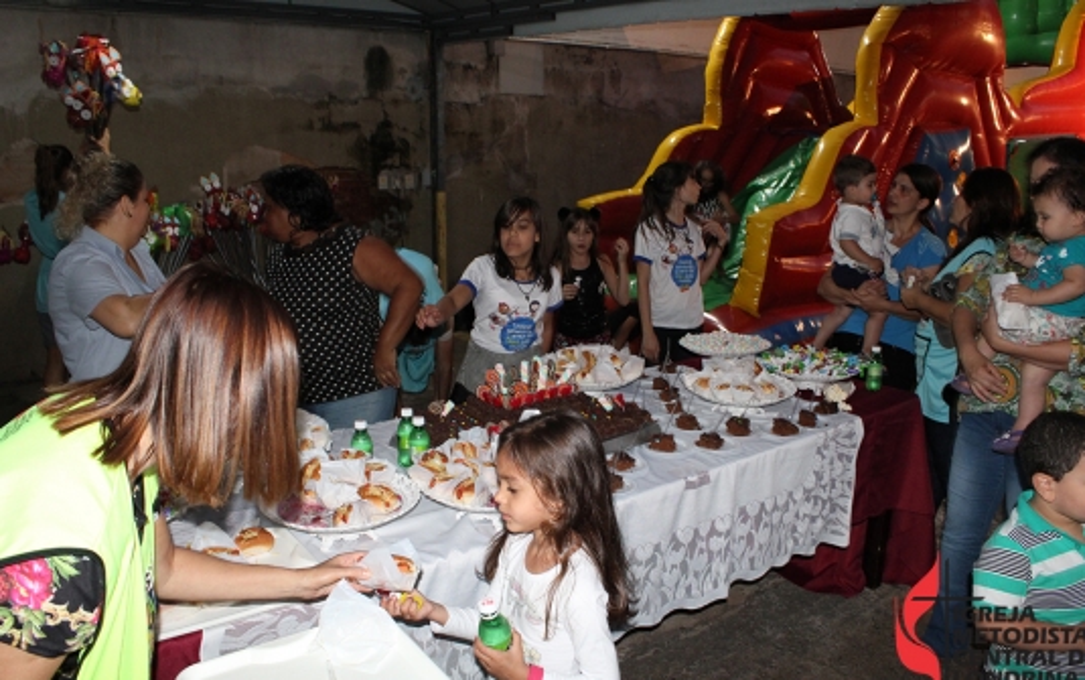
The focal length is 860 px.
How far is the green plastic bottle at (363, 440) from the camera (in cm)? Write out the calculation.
Edges: (366, 420), (366, 455)
Real size ≈ 11.9 cm
Size in pixels = 455 − 420 = 35 px
Depth = focal length × real size ÷ size in pixels = 860 × 11.9 ÷ 35 = 292.4 cm
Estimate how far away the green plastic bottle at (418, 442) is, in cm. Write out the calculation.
Edges: (418, 415), (418, 462)
Real size ≈ 16.0 cm
Size in pixels = 462 − 415 = 47 px
Depth = focal length × real size ÷ size in pixels = 860 × 16.0 ÷ 47 = 292.8 cm
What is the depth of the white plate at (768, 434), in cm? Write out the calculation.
Edges: (750, 427), (815, 429)
Real size ≈ 25.4 cm
Size in pixels = √((815 − 750)² + (429 − 427)²) = 65 px
Depth = focal length × real size ÷ size in pixels = 860 × 25.4 ÷ 65 = 336.1 cm
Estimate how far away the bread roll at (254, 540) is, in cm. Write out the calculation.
Edges: (234, 540), (275, 540)
Real size ≈ 10.8 cm
Size in pixels = 275 − 234 = 41 px
Depth = focal length × real size ÷ size in pixels = 860 × 10.8 ÷ 41 = 226.5 cm
